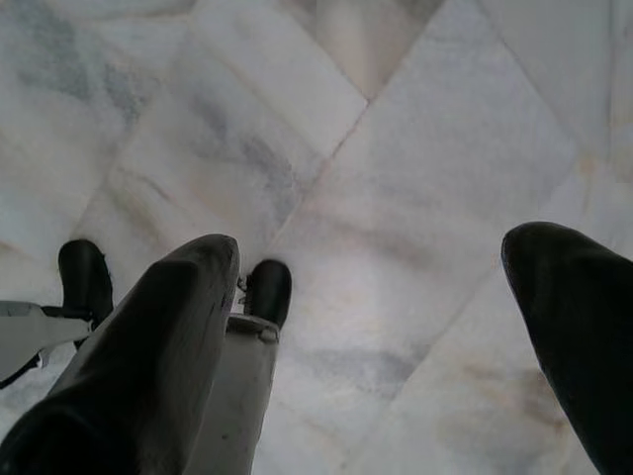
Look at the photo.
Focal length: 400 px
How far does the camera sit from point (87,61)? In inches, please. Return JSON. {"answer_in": 24.2}
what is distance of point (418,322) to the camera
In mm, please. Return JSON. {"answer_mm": 659}
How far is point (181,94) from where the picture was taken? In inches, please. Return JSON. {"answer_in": 24.5}
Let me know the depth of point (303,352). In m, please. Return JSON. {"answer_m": 0.660}
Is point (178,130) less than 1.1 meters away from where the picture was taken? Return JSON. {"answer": true}
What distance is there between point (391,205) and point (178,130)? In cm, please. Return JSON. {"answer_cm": 35.4}
